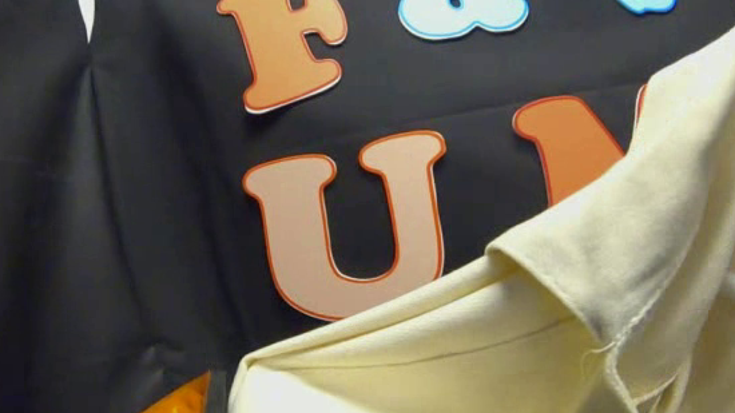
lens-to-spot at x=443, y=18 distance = 26.3 inches
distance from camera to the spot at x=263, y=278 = 26.2 inches
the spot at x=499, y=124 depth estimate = 25.0 inches
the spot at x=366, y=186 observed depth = 25.9 inches
